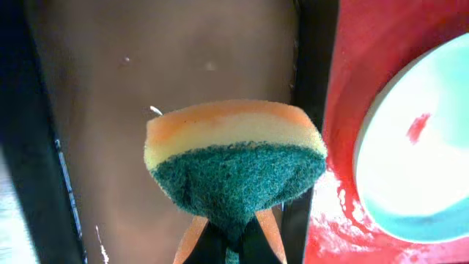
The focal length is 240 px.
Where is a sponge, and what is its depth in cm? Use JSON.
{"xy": [234, 169], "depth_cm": 7.0}
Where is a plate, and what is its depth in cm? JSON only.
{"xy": [425, 176], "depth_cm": 21.6}
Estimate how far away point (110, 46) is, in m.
0.155
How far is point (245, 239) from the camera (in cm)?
6.5
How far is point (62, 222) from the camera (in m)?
0.176
